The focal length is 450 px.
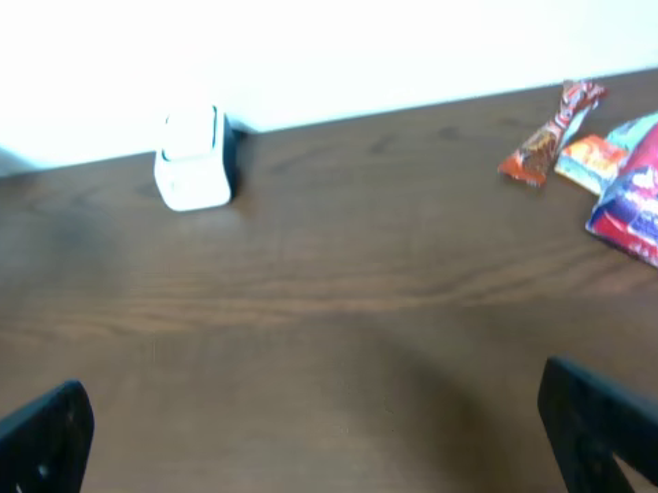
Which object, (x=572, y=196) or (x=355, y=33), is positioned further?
(x=355, y=33)

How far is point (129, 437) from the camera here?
362mm

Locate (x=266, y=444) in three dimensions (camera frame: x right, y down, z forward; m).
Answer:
(-0.049, 0.153, 0.341)

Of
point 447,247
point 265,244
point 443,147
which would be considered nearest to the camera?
point 447,247

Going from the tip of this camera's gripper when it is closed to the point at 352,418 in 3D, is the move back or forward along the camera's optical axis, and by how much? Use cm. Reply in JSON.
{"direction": "forward", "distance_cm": 25.0}

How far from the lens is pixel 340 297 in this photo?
42.7 centimetres

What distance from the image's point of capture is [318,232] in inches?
19.48

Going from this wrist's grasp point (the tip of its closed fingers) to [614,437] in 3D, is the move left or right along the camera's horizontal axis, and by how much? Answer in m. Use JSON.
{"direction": "right", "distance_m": 0.053}

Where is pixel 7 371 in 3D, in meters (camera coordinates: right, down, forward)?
(-0.330, 0.129, 0.433)

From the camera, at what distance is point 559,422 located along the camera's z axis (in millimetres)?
91

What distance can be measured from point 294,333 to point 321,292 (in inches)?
2.02

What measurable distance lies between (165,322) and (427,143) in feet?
1.25

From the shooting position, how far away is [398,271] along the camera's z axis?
1.432ft

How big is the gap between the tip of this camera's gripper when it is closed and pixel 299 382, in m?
0.29

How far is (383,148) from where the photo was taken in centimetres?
58.2

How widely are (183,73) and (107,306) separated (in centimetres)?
33.7

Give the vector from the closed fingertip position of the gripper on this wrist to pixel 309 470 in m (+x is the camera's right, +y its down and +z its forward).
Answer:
(-0.009, 0.129, 0.228)

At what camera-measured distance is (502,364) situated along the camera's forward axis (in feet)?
1.16

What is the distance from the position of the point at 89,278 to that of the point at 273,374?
0.28m

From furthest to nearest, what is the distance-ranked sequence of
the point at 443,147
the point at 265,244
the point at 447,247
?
1. the point at 443,147
2. the point at 265,244
3. the point at 447,247

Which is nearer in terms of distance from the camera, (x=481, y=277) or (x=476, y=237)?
(x=481, y=277)

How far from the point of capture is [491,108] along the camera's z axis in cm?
59.9

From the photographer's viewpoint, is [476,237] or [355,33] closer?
[476,237]

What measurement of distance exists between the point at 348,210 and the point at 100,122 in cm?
42.9

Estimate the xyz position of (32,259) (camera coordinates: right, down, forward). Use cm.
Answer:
(-38.8, 1.7, 55.5)

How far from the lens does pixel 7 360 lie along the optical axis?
17.44 inches

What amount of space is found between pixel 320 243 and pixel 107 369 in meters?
0.25
